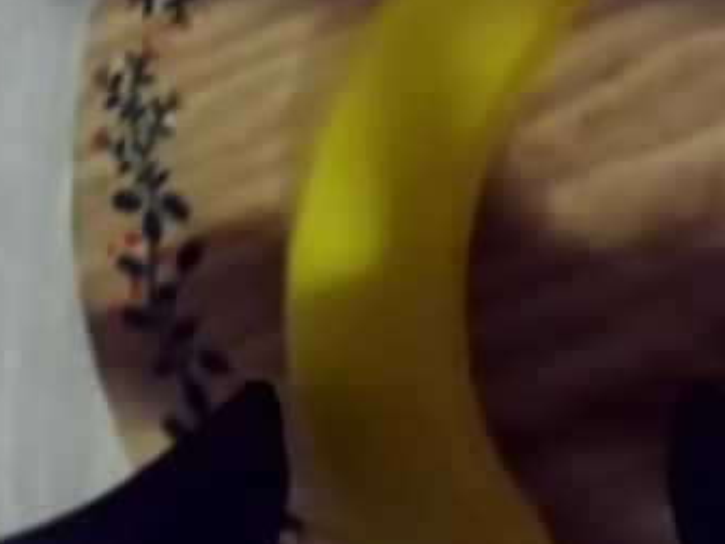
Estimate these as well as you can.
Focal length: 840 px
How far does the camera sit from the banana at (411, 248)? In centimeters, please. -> approx. 13.3 centimeters
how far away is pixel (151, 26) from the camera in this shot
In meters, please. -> approx. 0.162 meters
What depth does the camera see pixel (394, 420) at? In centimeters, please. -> approx. 14.1 centimeters
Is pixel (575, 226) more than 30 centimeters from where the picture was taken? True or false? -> false
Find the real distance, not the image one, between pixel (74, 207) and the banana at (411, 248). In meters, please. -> approx. 0.083 meters
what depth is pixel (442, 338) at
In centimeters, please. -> approx. 13.9 centimeters
